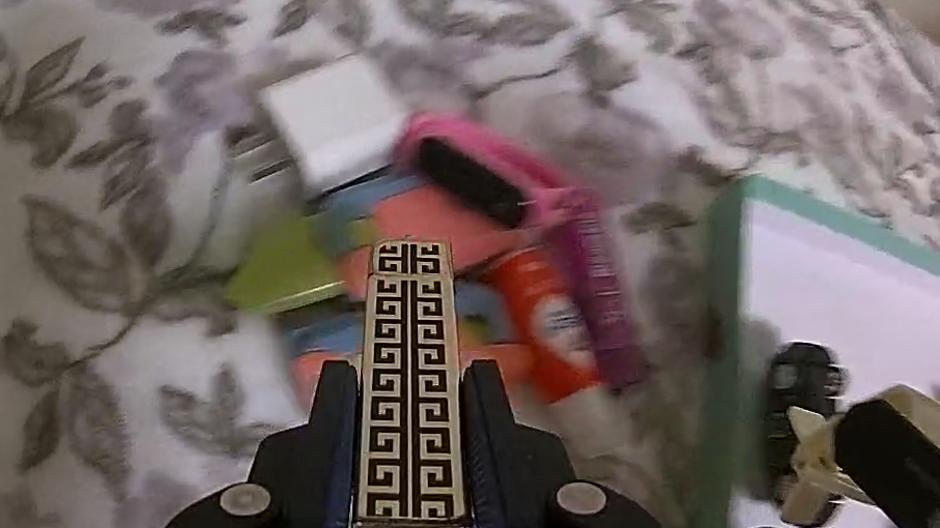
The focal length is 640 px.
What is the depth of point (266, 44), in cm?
25.9
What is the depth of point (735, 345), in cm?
21.1
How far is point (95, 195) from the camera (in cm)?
21.4
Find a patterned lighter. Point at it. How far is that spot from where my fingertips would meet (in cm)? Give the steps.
Where the fingertips would meet: at (401, 383), depth ≈ 13.1 cm
Patterned lighter: at (411, 387), depth ≈ 11.5 cm
Ahead = object depth − fingertip depth = 11.5 − 13.1 = -1.6 cm
Right of the fingertips ≈ 0.2 cm
Down from the fingertips ≈ -0.3 cm
Total distance = √(ahead² + right² + down²) = √((-1.6)² + 0.2² + (-0.3)²) = 1.6 cm
